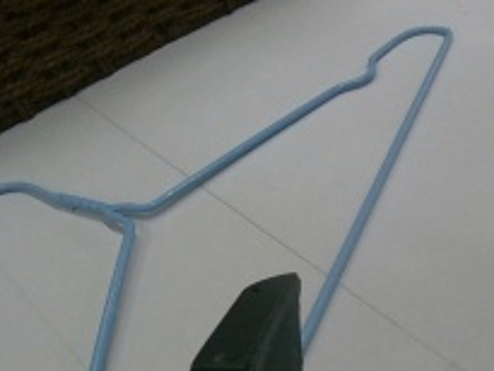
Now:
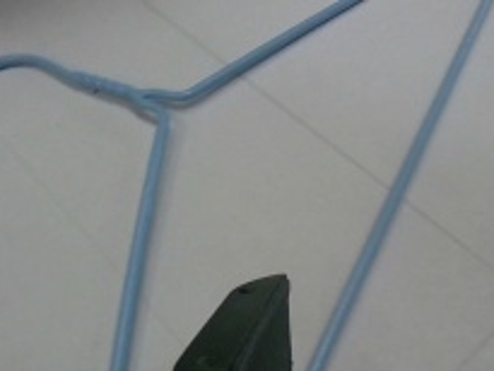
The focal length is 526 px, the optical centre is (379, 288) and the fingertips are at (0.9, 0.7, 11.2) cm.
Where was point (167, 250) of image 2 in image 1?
[128, 344]
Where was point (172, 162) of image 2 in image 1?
[136, 266]
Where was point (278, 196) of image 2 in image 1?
[228, 289]
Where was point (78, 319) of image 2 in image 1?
out of view
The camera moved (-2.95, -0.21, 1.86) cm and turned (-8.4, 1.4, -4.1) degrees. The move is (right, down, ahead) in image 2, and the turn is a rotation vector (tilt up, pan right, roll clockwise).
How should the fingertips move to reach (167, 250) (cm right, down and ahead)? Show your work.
Same point in image 1: (128, 344)
Lens distortion: small
Corrected for the turn = (128, 344) rotated by (8.4, -1.4, 4.1) degrees = (112, 248)
Shift in x = 112 − 167 = -55 px
Pixels from centre = 112 − 379 = -267 px
Depth = (focal length × move right − pixels from centre × move ahead) ÷ shift = (526 × (-2.95) − (-267) × 1.86) ÷ (-55) = (-1551.7 − (-496.62)) ÷ (-55) = -1055.08 ÷ (-55) = 19.2 cm
Right of the camera = (x − centre x) × depth ÷ focal length = (167 − 379) × 19.2 ÷ 526 = -7.7 cm
Down from the camera = (y − centre y) × depth ÷ focal length = (250 − 288) × 19.2 ÷ 526 = -1.4 cm
Offset = (right, down, depth) − fingertips = (-7.7, -1.4, 19.2) − (0.9, 0.7, 11.2) = (-8.6, -2.1, 8.0) cm
Would closing now pinch that exact spot? no
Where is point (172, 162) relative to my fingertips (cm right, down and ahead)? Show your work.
Same point in image 1: (136, 266)
Lens distortion: small
Corrected for the turn = (136, 266) rotated by (8.4, -1.4, 4.1) degrees = (120, 169)
Shift in x = 120 − 172 = -52 px
Pixels from centre = 120 − 379 = -259 px
Depth = (focal length × move right − pixels from centre × move ahead) ÷ shift = (526 × (-2.95) − (-259) × 1.86) ÷ (-52) = (-1551.7 − (-481.74)) ÷ (-52) = -1069.96 ÷ (-52) = 20.6 cm
Right of the camera = (x − centre x) × depth ÷ focal length = (172 − 379) × 20.6 ÷ 526 = -8.1 cm
Down from the camera = (y − centre y) × depth ÷ focal length = (162 − 288) × 20.6 ÷ 526 = -4.9 cm
Offset = (right, down, depth) − fingertips = (-8.1, -4.9, 20.6) − (0.9, 0.7, 11.2) = (-9.0, -5.6, 9.4) cm
Would closing now pinch that exact spot? no
